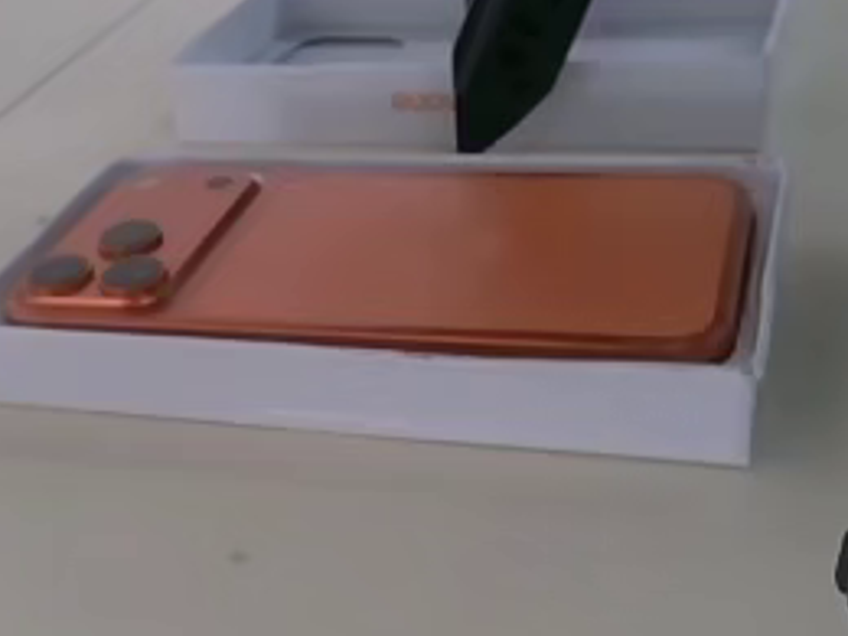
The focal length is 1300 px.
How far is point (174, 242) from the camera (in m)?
0.303
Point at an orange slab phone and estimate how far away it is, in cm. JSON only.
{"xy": [624, 265], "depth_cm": 26.4}
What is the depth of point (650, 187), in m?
0.290
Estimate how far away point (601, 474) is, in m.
0.244
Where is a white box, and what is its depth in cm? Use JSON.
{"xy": [357, 76], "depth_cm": 37.6}
